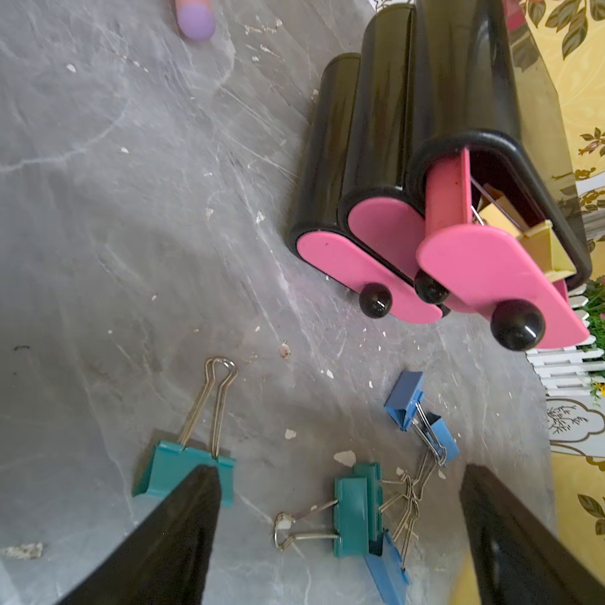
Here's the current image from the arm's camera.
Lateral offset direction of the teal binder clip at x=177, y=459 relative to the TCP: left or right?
left
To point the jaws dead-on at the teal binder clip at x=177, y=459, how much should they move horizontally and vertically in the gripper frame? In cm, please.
left: 8.9 cm, down: 7.6 cm
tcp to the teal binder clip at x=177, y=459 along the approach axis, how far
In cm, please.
6.9 cm
